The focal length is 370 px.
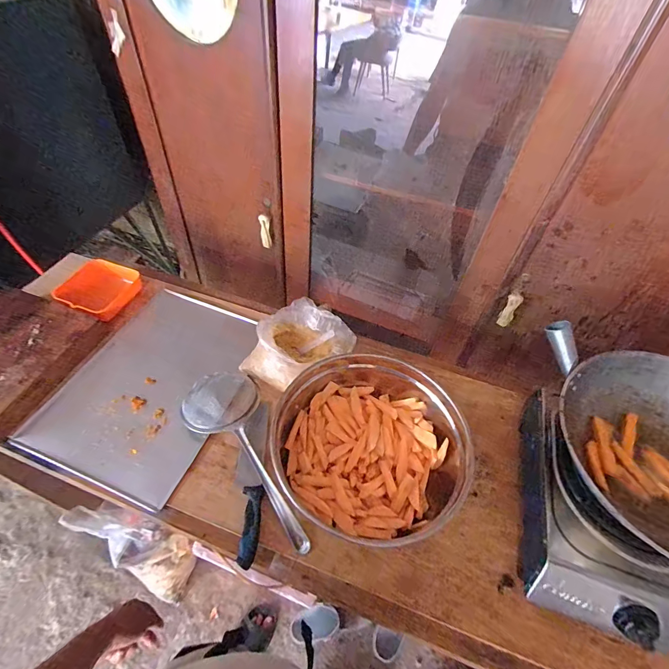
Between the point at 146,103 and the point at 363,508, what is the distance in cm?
108.9

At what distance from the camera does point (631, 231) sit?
73.9 cm

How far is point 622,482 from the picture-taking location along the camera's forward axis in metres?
0.586

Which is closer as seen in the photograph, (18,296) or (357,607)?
(357,607)

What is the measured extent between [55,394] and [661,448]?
115.9 cm

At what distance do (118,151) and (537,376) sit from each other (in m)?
2.434

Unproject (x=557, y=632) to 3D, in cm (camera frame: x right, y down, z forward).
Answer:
(34.6, 46.5, 58.2)

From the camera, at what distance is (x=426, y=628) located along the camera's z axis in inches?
22.51

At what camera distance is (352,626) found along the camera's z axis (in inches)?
51.26

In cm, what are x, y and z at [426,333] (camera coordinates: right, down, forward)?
(28.3, -0.1, 115.4)

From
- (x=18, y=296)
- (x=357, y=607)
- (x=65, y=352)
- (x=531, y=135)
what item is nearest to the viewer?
(x=357, y=607)

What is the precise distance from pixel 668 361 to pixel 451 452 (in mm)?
399

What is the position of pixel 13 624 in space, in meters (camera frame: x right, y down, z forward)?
(-1.205, 1.088, 1.345)

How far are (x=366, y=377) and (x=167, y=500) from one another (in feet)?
1.421

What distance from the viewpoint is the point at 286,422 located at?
26.04 inches

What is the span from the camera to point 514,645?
0.555 metres

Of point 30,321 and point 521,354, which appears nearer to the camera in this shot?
point 30,321

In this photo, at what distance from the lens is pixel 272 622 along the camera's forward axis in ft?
4.335

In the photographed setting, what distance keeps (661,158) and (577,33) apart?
10.10 inches

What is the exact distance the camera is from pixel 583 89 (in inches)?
24.11

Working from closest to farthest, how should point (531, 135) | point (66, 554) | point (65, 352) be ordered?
point (531, 135), point (65, 352), point (66, 554)

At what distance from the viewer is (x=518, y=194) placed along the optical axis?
0.749m

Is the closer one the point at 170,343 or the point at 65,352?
the point at 65,352
